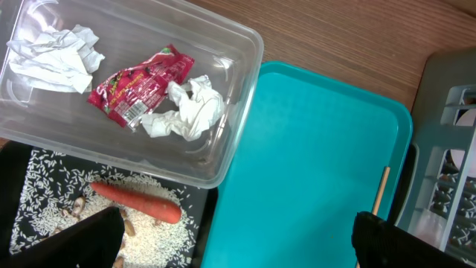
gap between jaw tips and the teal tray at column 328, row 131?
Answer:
around 34.3cm
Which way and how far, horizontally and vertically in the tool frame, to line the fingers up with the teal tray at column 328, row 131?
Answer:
14.9cm right, then 9.9cm down
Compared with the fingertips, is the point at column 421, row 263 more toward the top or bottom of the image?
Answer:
bottom
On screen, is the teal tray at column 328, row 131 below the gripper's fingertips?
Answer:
no
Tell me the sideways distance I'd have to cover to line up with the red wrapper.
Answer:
14.7cm left
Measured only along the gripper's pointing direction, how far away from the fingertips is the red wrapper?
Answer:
around 24.1cm
